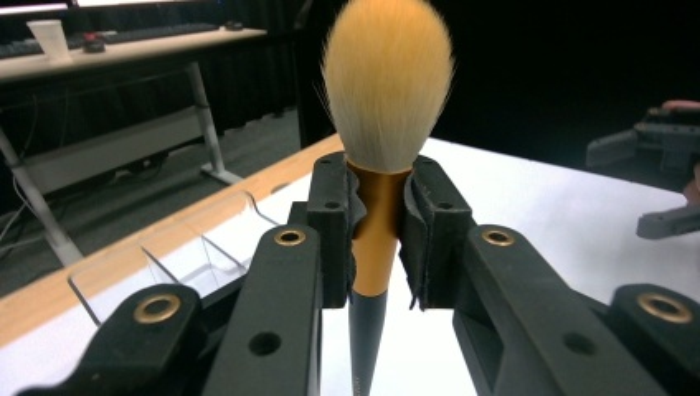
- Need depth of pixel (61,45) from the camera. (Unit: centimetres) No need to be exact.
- The depth is 101 centimetres.
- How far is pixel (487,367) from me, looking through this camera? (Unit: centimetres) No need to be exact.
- Roughly 7 centimetres.
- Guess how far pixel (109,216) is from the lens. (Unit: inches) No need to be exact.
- Approximately 65 inches.
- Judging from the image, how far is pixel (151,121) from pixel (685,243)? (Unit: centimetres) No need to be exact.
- About 180 centimetres apart.
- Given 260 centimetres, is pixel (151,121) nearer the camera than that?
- yep
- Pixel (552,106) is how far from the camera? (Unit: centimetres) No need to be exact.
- Roughly 69 centimetres from the viewpoint.
